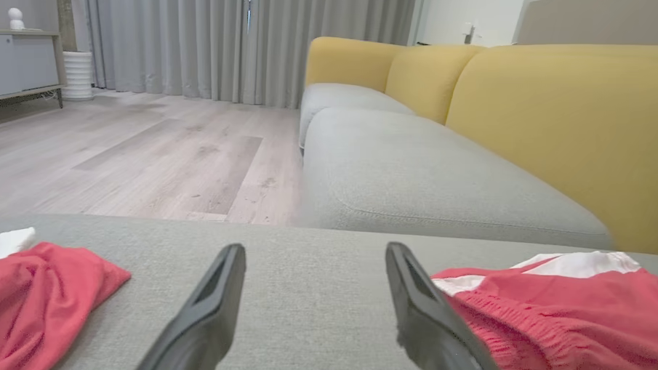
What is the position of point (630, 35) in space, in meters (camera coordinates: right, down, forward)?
(0.915, -0.453, 1.133)

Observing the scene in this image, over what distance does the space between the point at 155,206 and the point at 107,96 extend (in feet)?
8.03

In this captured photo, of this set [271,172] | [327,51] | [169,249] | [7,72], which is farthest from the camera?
[327,51]

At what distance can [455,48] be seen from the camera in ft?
5.93

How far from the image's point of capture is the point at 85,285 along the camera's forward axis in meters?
0.23

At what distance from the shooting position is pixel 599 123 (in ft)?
2.65

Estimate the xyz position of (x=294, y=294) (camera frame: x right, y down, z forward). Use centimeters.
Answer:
(-2.8, 9.0, 28.3)

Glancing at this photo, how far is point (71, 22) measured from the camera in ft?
8.81

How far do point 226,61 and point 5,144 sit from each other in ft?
7.10

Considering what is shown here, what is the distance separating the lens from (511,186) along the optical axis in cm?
74.5

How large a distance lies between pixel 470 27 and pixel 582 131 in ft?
5.36

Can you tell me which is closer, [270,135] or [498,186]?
[498,186]

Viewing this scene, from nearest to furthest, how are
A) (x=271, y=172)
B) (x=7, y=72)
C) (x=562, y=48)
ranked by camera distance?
(x=562, y=48) → (x=271, y=172) → (x=7, y=72)

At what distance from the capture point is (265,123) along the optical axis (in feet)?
9.10

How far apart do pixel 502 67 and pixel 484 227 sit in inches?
34.04

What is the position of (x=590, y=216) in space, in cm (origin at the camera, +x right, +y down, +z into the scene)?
(51.3, 6.2, 70.6)

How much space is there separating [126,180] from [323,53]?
179.0cm

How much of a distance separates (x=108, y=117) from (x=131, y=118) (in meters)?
0.16

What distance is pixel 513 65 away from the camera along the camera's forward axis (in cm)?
121.9

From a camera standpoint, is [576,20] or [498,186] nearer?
[498,186]

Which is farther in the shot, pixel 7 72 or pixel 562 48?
pixel 7 72

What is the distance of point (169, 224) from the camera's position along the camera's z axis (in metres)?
0.39

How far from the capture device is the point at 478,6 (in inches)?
86.05
